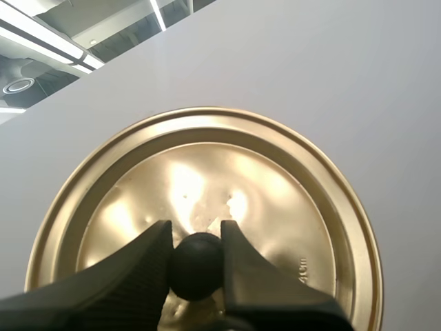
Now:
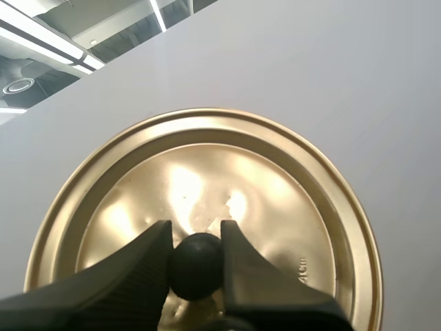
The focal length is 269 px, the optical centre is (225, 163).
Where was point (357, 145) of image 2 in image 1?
[358, 143]
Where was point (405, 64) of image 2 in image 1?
[406, 62]
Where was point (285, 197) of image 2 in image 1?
[286, 197]
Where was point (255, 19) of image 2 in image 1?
[255, 18]
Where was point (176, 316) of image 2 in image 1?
[176, 315]
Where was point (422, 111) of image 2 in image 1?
[423, 109]
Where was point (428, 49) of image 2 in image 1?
[429, 47]
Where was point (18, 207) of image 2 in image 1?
[18, 207]
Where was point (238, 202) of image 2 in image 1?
[239, 201]
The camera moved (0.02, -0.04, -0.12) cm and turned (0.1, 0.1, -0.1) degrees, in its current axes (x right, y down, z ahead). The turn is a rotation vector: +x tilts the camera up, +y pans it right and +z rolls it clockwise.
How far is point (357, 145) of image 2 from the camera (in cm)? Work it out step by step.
Match in image 1: (358, 143)
Lens distortion: small
Without the rotation = (358, 143) rotated by (-0.1, -0.1, 0.1) degrees = (357, 144)
Shift in y = 144 - 145 = -1 px, too small to triangulate
Estimated depth ≈ 21.2 cm
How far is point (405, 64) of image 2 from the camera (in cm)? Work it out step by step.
Match in image 1: (406, 62)
Lens distortion: small
Without the rotation = (406, 62) rotated by (-0.1, -0.1, 0.1) degrees = (405, 63)
Shift in y = 63 - 64 = -1 px, too small to triangulate
Estimated depth ≈ 23.4 cm
